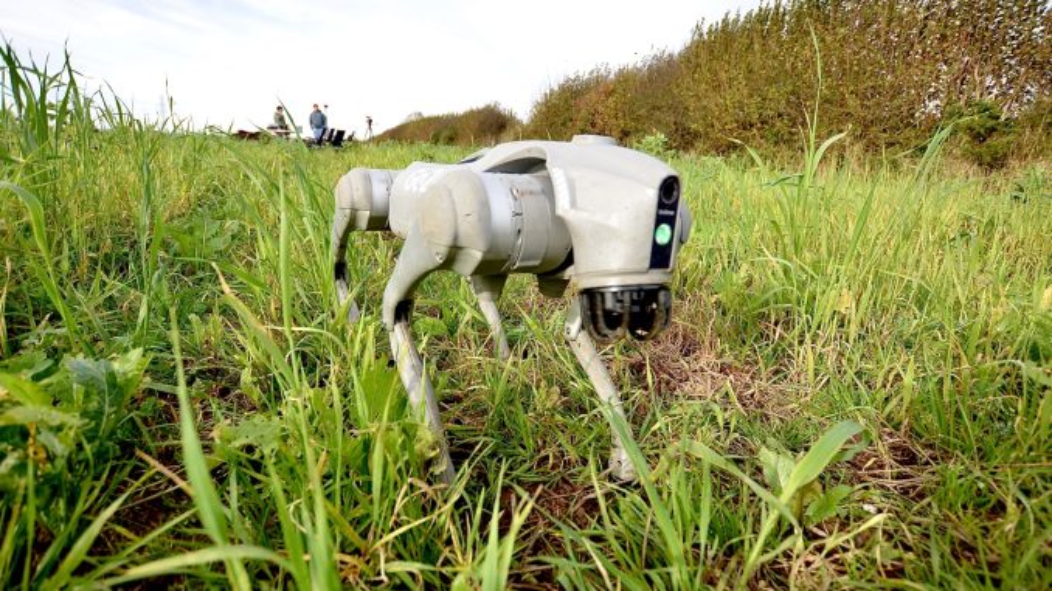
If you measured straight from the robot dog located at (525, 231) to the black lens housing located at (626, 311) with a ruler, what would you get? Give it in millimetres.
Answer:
162mm
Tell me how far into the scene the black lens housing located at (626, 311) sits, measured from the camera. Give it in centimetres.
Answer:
85.1cm
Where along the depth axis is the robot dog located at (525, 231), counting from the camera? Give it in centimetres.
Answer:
87.5cm
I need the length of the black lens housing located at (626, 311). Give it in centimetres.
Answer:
11.2cm
